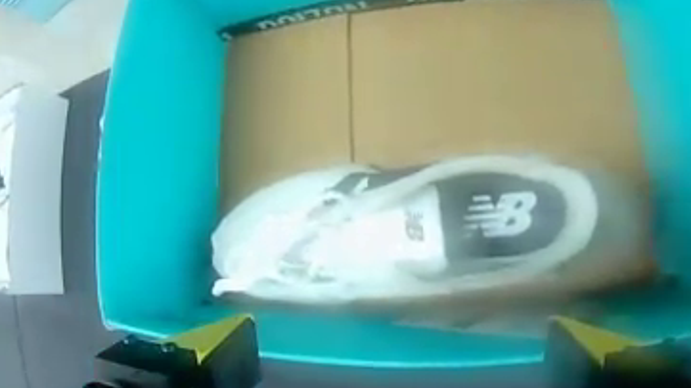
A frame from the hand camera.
A curtain is raised over the photo from its bottom edge. Which of the shoebox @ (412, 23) or the shoe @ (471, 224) gets covered first? the shoe
If the arm drove the camera straight at either of the shoe or the shoebox at the same speed, which would leave less time to stop before impact? the shoe
Using screen coordinates where y increases downward, is the dy needed to move a cursor from the shoe to the shoebox negative or positive? negative
